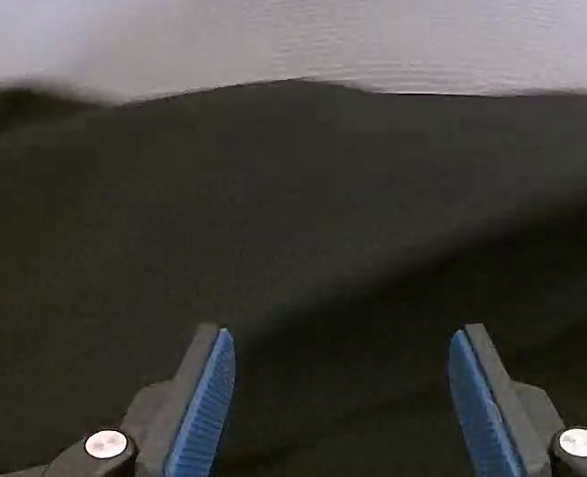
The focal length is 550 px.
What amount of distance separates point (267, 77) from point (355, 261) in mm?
118

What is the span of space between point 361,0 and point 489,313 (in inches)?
7.45

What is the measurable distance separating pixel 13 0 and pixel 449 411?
1.552 feet

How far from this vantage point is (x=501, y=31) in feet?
0.83

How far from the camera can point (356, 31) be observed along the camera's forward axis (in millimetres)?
278

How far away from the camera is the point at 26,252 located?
10.58 inches

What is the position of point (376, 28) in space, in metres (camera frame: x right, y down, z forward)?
(0.043, -0.110, 0.275)

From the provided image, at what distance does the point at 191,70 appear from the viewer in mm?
301

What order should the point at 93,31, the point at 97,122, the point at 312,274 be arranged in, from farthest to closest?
1. the point at 93,31
2. the point at 97,122
3. the point at 312,274

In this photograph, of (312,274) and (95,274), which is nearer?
(312,274)

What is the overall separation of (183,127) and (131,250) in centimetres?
7.0

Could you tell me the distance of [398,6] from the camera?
0.912 ft

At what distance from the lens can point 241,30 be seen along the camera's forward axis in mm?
304

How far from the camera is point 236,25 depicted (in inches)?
12.09

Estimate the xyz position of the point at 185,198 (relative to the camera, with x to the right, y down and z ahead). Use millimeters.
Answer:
(-51, -18, 257)

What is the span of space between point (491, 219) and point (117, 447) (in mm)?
171

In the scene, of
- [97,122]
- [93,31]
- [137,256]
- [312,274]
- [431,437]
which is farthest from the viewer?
[93,31]

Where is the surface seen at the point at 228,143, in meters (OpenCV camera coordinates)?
(-0.031, -0.045, 0.264)

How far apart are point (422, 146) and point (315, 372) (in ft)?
0.35

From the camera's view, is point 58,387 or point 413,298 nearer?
point 413,298

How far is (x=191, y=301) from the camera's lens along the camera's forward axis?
23.3cm

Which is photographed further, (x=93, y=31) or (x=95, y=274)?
(x=93, y=31)

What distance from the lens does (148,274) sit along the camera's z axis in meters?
0.24
